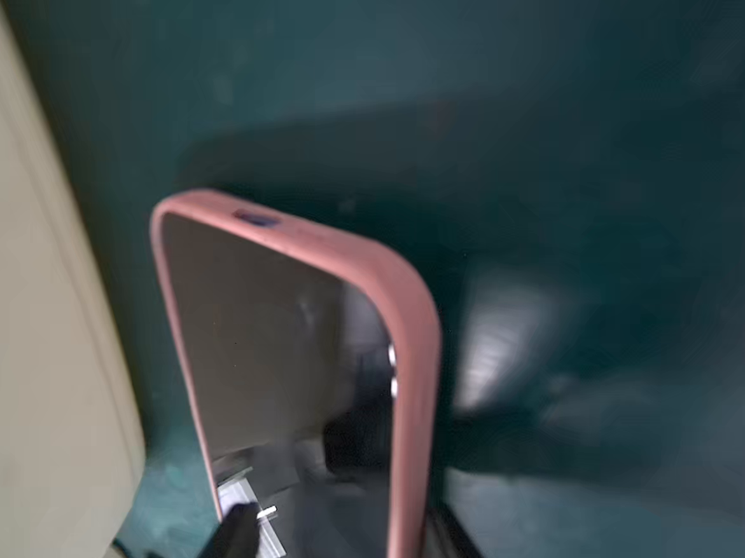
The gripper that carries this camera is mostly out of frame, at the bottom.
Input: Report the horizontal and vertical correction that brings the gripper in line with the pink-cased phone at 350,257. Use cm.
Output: Correction is 0.3 centimeters right and 6.0 centimeters up.
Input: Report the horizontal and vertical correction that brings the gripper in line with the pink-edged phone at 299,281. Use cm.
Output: Correction is 0.5 centimeters left and 5.4 centimeters up.
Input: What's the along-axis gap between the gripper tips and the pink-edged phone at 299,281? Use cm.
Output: About 0.8 centimeters.
